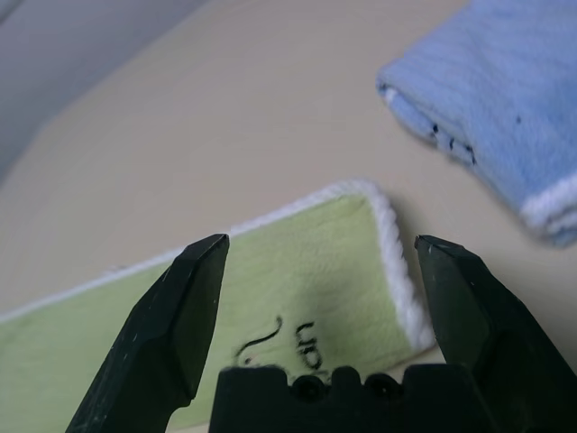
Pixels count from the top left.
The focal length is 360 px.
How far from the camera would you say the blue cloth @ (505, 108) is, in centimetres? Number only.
15.3
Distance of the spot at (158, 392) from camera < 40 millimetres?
No
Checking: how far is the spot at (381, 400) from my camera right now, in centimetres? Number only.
6.3
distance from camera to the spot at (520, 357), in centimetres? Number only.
7.3
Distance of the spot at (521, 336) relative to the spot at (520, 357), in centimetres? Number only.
0.4
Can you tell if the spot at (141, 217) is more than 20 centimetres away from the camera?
Yes
